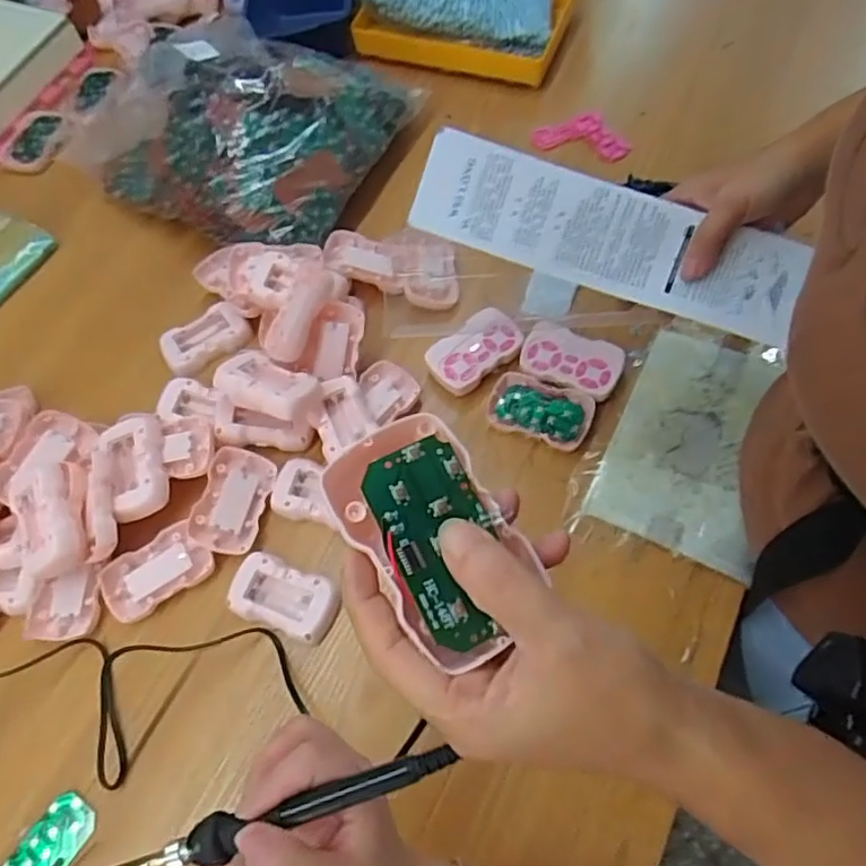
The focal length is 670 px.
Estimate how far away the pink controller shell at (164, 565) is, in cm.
55.3
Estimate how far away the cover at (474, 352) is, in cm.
62.2
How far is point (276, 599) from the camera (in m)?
0.530
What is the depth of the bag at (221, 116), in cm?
72.5
